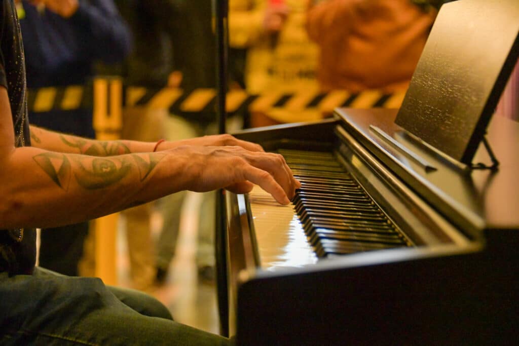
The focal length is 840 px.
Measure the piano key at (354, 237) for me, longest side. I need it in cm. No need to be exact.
approximately 9 cm

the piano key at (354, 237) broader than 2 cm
no

